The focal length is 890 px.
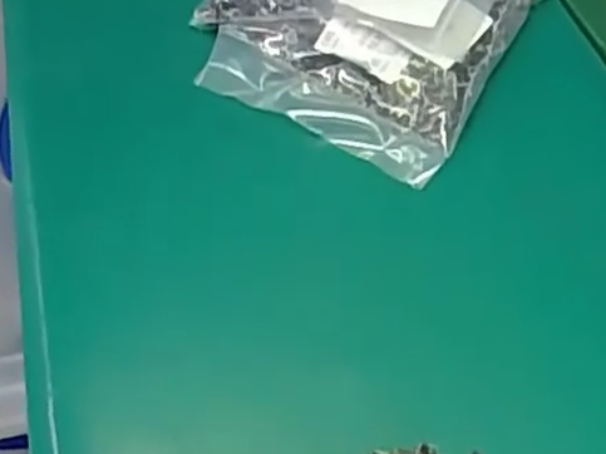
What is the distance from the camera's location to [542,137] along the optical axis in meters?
0.44

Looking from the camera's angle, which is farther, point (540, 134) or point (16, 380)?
point (16, 380)

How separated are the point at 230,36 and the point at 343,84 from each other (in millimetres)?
66

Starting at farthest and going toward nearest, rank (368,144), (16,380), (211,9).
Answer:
(16,380)
(211,9)
(368,144)

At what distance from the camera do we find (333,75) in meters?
0.43

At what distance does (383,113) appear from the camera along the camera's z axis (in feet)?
1.39

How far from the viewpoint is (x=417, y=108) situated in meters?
0.42

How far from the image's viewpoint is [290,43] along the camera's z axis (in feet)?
1.45

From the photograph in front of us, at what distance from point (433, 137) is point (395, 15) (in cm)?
6.3

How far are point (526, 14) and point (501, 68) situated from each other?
2.00 inches

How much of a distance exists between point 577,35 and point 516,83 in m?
0.05

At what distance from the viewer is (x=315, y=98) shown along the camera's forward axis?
0.43 metres

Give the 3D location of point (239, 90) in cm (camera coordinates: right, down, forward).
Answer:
(-3.2, -6.7, 43.9)

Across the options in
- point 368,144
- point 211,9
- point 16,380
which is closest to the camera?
point 368,144

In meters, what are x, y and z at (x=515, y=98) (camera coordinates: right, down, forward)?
(0.107, -0.065, 0.447)

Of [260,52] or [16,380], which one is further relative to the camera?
[16,380]

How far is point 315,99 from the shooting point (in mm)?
427

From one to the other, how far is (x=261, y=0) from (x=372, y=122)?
89 mm

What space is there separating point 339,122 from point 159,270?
29.2cm

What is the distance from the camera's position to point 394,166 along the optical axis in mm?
412

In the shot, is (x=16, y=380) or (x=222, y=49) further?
(x=16, y=380)

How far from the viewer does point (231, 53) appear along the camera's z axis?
442 millimetres

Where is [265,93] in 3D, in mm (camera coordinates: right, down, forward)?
(-18, -65, 431)
